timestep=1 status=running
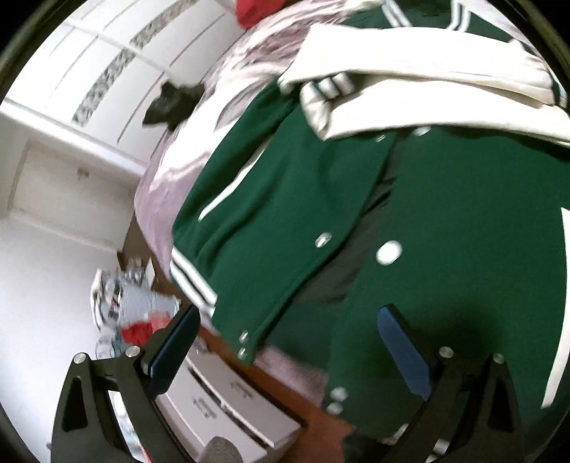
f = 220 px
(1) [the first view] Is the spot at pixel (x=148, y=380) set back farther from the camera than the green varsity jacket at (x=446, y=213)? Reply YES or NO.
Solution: NO.
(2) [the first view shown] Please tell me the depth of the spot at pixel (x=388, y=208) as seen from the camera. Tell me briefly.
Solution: The spot at pixel (x=388, y=208) sits about 16.5cm away.
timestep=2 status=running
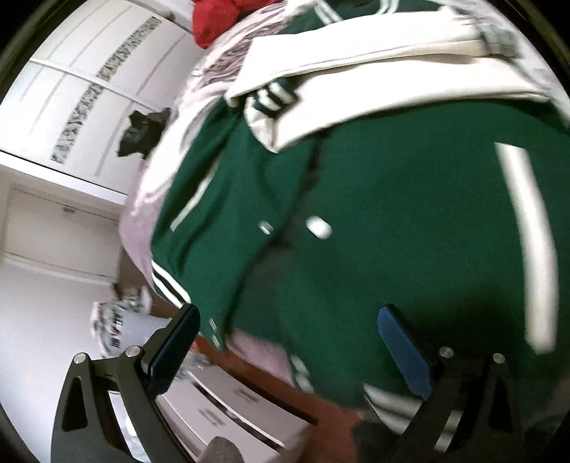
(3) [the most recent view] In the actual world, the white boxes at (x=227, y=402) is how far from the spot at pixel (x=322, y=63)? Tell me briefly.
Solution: approx 88.1cm
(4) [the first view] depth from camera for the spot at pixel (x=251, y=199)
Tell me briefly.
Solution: Depth: 24.9cm.
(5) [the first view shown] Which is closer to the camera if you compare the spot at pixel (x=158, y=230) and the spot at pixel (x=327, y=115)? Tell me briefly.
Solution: It's the spot at pixel (x=327, y=115).
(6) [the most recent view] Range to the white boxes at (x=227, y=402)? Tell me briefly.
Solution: Somewhere near 56.2cm.
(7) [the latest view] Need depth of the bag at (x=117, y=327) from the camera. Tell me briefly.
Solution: It's 81.6cm away.
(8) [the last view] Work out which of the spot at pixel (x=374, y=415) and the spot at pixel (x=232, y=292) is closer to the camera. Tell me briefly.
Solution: The spot at pixel (x=374, y=415), I think.
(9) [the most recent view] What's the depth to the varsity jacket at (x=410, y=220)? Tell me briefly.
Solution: Roughly 13.1cm.
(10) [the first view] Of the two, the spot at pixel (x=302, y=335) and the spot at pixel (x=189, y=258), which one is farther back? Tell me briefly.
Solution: Looks like the spot at pixel (x=189, y=258).
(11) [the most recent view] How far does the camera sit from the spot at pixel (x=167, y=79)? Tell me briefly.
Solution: That's 117.3cm.
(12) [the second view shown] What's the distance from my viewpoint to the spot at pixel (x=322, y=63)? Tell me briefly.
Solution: About 20.9cm from the camera.
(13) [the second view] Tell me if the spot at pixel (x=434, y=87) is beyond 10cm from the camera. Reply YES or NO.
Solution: YES.
